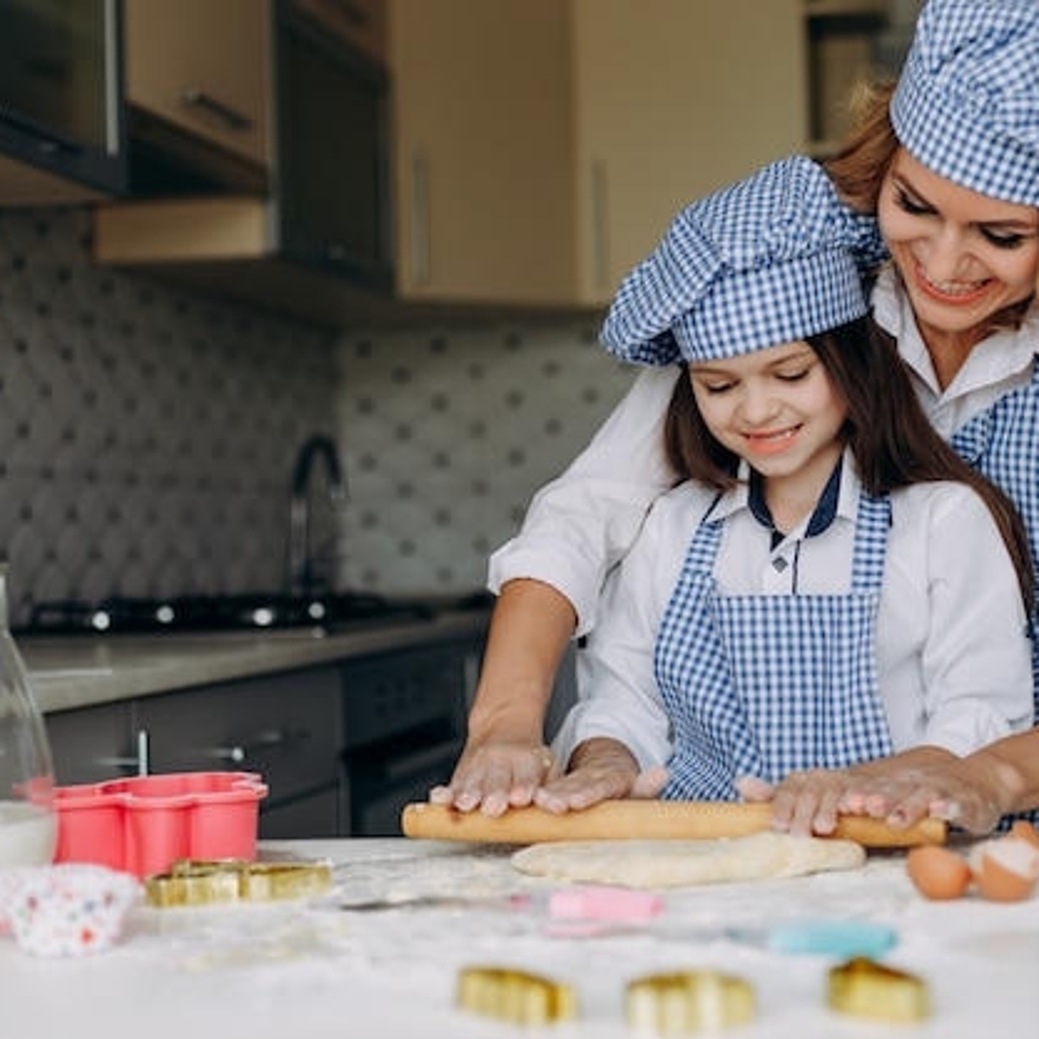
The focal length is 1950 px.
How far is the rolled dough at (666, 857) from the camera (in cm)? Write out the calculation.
Endpoints: (517, 870), (866, 852)
Actual size ≈ 21.7 cm
Size in pixels = sqrt((866 - 517)^2 + (870 - 852)^2) = 349 px
Distance from the camera = focal length * actual size / size in pixels = 1950 * 21.7 / 349 = 121.2 cm
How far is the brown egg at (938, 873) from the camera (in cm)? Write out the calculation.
Endpoints: (907, 873), (971, 873)
Actual size ≈ 3.7 cm
Size in pixels = 971 - 907 = 64 px
Distance from the camera = focal length * actual size / size in pixels = 1950 * 3.7 / 64 = 112.7 cm
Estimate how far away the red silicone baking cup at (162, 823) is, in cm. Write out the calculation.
Endpoints: (55, 813), (267, 796)
Actual size ≈ 14.0 cm
Size in pixels = sqrt((267 - 55)^2 + (813 - 796)^2) = 213 px
Distance from the camera = focal length * actual size / size in pixels = 1950 * 14.0 / 213 = 128.2 cm
